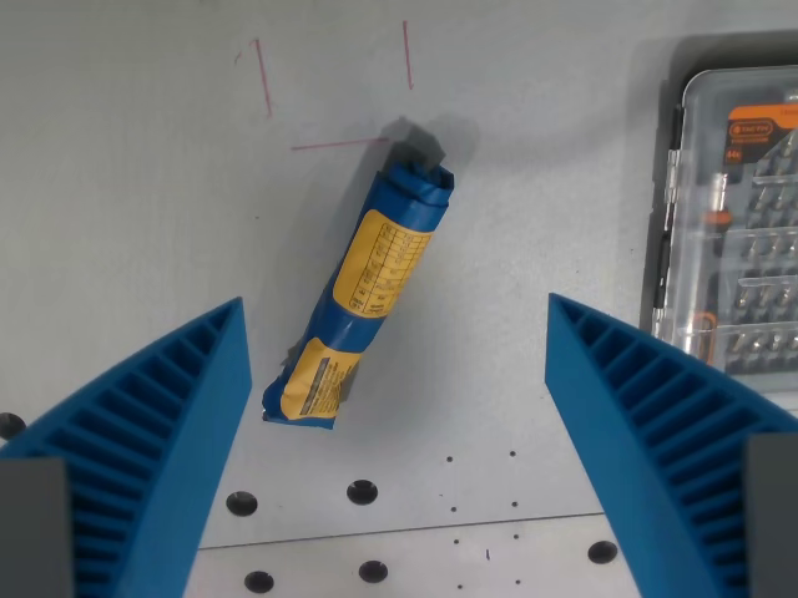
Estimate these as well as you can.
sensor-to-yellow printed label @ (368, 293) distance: 347 mm
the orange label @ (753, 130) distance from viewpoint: 343 mm
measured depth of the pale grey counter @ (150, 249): 372 mm
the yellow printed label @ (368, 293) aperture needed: 29 mm
